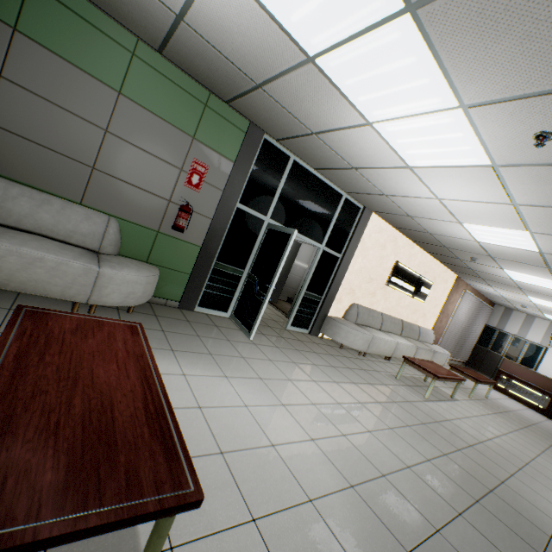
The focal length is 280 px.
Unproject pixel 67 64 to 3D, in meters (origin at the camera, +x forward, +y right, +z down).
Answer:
(3.16, -2.38, -2.42)

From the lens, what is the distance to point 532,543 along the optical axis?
2473mm

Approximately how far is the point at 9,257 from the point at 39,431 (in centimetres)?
245

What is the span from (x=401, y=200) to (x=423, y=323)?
20.7ft

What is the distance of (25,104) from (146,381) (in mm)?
3558

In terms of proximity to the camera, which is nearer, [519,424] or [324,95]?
[324,95]

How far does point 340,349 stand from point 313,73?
540 centimetres

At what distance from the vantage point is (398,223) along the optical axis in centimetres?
668

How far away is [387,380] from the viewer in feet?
18.3

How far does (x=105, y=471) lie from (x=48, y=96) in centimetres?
402

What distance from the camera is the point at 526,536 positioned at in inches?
100

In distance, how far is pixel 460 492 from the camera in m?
2.78

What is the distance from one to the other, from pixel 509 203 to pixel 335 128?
8.25ft

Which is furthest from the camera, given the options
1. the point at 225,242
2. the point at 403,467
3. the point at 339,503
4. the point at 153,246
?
the point at 225,242

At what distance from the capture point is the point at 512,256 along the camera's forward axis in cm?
561

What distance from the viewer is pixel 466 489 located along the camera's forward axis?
2.89 metres

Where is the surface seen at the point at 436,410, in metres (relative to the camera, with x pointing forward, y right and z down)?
(4.99, 2.91, 2.44)

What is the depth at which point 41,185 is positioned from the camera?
11.0 feet

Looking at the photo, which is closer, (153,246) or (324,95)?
(324,95)

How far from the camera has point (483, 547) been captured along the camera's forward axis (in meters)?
2.19

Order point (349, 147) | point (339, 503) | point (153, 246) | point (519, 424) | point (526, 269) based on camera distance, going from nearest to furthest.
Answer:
point (339, 503), point (349, 147), point (153, 246), point (526, 269), point (519, 424)

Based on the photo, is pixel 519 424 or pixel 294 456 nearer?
pixel 294 456

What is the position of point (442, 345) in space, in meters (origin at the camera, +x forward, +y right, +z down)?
(10.94, 6.58, 2.75)
